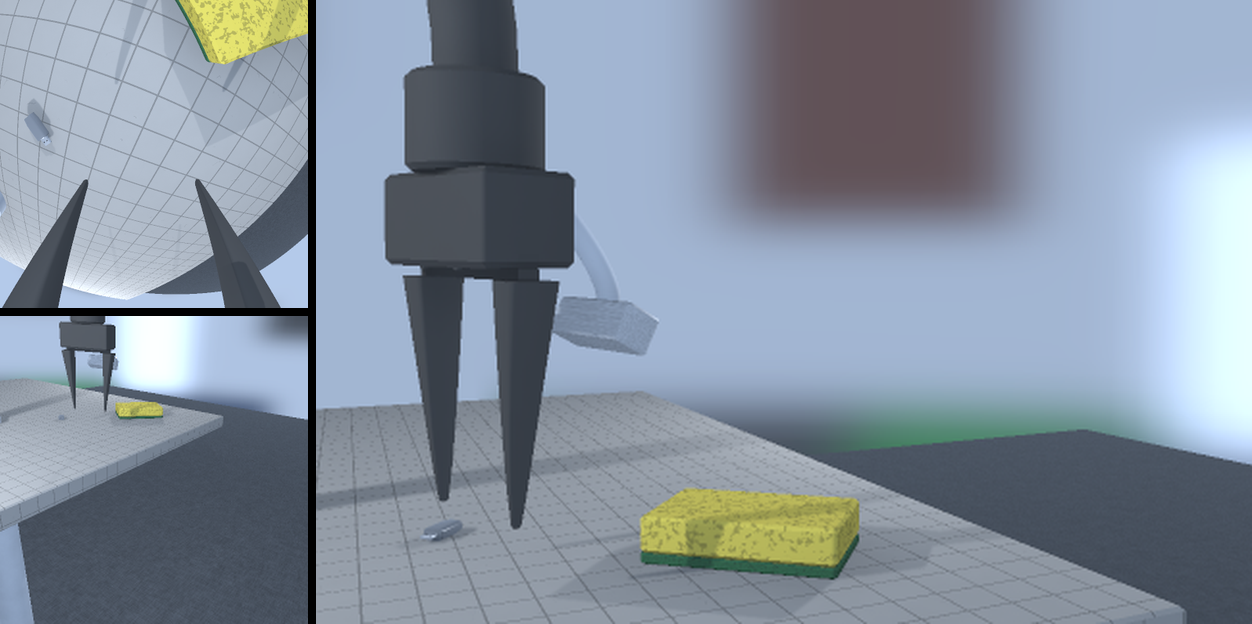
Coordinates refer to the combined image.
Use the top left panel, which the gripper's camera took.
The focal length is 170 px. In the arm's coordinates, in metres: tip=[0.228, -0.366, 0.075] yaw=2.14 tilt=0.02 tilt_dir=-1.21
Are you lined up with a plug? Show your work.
Plug: pixel (38, 128)
Where the gripper would land: (142, 154)
Gap right in the picture: about -0.083 m
Gap up in the picture: about 0.027 m
Picture right, in the arm's axes = (cos(yaw), sin(yaw)) = (cos(2.14), sin(2.14)) = (-0.539, 0.842)
Picture up, in the arm's axes = (-sin(yaw), cos(yaw)) = (-0.842, -0.539)
Move = gap right * picture right + gap up * picture up = -0.083 * (-0.539, 0.842) + 0.027 * (-0.842, -0.539) = (0.022, -0.084) m
Goal = tip + move = (0.228, -0.366) + (0.022, -0.084) = (0.250, -0.450) m
Length of the move = sqrt(0.022^2 + (-0.084)^2) = 0.087 m
Lined up (within 0.02 m)? 0.087 >= 0.02, so no
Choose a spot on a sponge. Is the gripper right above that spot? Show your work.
Sponge: pixel (240, 0)
Where the gripper would land: (142, 154)
Gap right in the picture: about 0.055 m
Gap up in the picture: about 0.112 m
Picture right, in the arm's axes = (cos(yaw), sin(yaw)) = (cos(2.14), sin(2.14)) = (-0.539, 0.842)
Picture up, in the arm's axes = (-sin(yaw), cos(yaw)) = (-0.842, -0.539)
Move = gap right * picture right + gap up * picture up = 0.055 * (-0.539, 0.842) + 0.112 * (-0.842, -0.539) = (-0.124, -0.014) m
Goal = tip + move = (0.228, -0.366) + (-0.124, -0.014) = (0.104, -0.380) m
Length of the move = sqrt((-0.124)^2 + (-0.014)^2) = 0.125 m
Lined up (within 0.02 m)? 0.125 >= 0.02, so no
